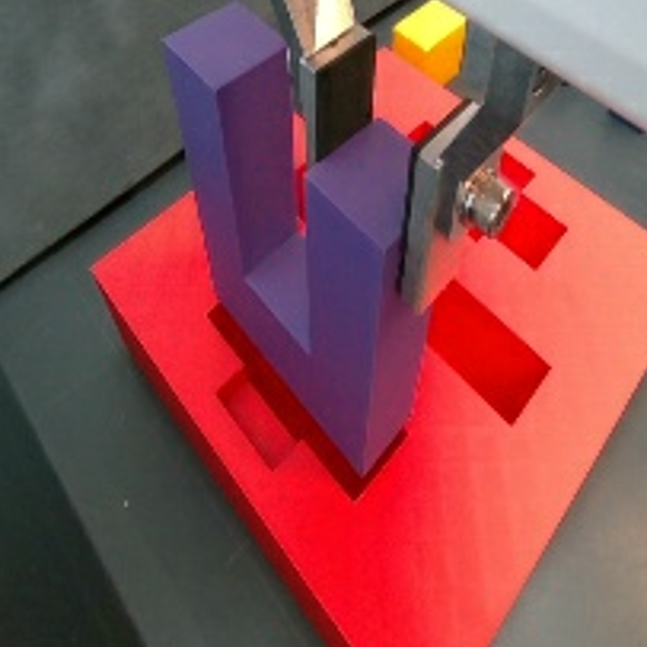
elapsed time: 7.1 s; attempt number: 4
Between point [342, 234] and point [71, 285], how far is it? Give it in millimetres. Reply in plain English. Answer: 266 mm or so.
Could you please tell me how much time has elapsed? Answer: The elapsed time is 7.1 s.
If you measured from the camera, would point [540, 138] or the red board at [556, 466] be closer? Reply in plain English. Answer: Should be the red board at [556, 466].
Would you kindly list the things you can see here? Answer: Purple U-shaped block, red board with cut-outs, yellow block, metal gripper fingers, dark surface
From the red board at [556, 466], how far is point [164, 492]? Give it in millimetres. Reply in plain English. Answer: Around 193 mm, point to point.
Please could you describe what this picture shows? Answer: A gripper's metal fingers are at a purple U-shaped block held over a slot in a red board with several cut-outs, with a small yellow block behind on a dark surface.
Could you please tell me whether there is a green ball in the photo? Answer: No, there isn't.
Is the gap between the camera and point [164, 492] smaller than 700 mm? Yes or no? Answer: Yes
